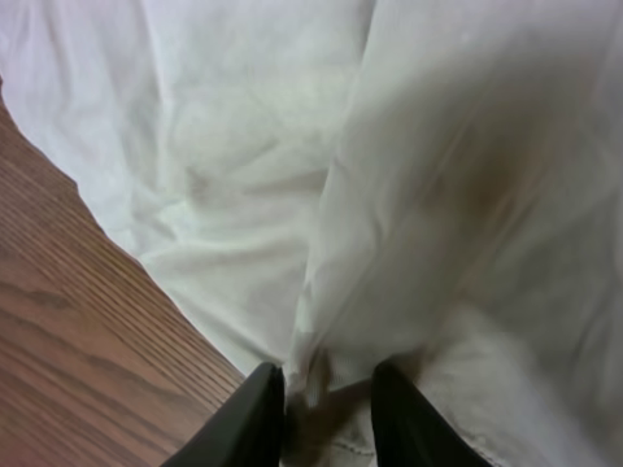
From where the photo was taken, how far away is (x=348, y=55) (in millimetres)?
120

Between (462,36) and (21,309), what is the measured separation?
0.732 feet

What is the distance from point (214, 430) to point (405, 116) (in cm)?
8.8

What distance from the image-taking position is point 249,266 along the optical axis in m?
0.143

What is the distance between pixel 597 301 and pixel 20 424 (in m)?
0.263

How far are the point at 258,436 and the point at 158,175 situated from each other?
11.0 centimetres

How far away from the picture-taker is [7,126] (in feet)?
0.634

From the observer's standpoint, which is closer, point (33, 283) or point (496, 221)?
point (496, 221)

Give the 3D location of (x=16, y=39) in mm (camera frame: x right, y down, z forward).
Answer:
(-123, -81, 179)

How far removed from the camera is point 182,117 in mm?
146

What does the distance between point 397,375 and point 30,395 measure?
8.24 inches

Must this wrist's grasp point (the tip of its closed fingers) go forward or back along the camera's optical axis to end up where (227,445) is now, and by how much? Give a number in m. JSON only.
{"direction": "back", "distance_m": 0.036}

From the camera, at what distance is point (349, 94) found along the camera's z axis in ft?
0.398

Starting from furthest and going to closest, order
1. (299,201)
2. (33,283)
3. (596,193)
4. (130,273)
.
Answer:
(33,283), (130,273), (299,201), (596,193)

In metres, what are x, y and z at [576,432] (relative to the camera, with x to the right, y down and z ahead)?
(0.074, 0.056, 0.114)

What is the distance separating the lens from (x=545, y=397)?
0.115 meters

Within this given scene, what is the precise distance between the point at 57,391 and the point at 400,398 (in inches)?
7.66

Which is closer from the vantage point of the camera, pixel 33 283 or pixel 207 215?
pixel 207 215

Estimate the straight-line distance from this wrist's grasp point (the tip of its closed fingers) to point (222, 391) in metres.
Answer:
0.085

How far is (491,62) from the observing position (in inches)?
4.17

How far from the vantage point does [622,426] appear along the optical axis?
0.111m

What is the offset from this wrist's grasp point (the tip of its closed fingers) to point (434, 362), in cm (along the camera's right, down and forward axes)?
(3.3, 0.3, 2.6)

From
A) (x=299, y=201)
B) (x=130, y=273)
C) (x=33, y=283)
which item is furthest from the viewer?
(x=33, y=283)

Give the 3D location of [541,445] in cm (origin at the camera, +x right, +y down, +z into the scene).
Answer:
(6.6, 6.1, 11.7)

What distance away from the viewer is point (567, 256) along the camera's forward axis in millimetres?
108

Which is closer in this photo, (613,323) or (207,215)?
(613,323)

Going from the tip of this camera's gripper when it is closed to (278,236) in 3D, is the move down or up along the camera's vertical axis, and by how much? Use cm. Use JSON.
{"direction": "up", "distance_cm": 3.3}
